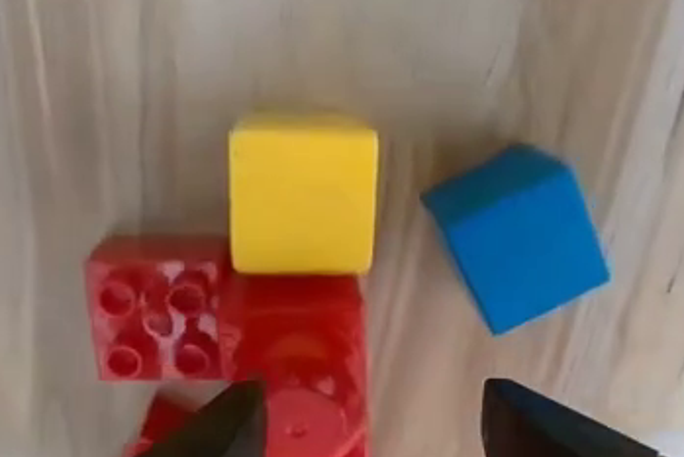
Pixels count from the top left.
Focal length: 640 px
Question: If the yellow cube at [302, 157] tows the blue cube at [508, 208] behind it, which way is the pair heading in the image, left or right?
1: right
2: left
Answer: 2: left

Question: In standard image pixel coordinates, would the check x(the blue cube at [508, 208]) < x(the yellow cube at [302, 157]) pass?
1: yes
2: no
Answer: 2: no

